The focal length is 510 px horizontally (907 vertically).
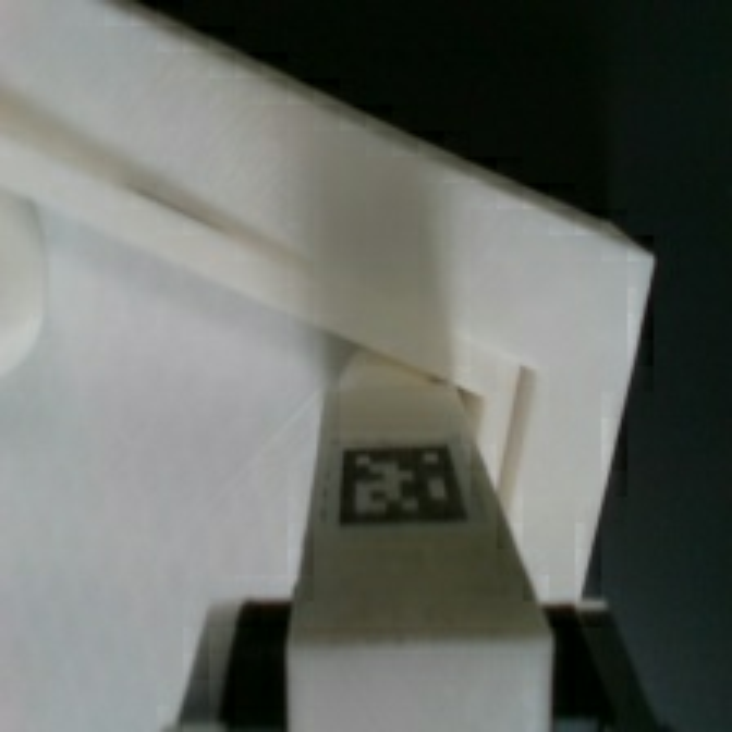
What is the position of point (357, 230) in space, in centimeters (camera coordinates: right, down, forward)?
(-0.3, -1.6, 11.4)

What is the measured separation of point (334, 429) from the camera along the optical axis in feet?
0.32

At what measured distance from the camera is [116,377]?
14.9 centimetres

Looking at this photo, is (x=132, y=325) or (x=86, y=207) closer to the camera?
(x=86, y=207)

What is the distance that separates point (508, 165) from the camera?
0.444ft

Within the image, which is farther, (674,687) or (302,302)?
(674,687)

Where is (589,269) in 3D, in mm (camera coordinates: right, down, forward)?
(48, -11, 113)

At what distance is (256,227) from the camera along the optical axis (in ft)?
0.38

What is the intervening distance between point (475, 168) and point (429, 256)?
15 millimetres

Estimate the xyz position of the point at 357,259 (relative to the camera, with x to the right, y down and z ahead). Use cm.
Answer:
(-0.3, -1.3, 11.5)

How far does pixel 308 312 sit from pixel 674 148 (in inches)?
3.77

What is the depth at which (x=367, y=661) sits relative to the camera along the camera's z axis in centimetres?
5.9

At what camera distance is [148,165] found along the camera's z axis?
11.4 centimetres

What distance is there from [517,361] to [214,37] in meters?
0.09

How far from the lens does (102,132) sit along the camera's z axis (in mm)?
113

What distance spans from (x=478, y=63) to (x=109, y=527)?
0.427 ft

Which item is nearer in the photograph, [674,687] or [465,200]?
[465,200]

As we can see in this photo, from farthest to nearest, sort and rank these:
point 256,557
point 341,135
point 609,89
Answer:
1. point 256,557
2. point 609,89
3. point 341,135

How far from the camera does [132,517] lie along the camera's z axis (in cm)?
15.6

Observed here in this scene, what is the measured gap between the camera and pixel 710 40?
0.416 ft

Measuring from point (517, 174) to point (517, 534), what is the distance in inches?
2.06

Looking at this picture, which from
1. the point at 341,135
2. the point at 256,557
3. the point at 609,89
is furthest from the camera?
the point at 256,557

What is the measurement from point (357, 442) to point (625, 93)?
8.9 centimetres
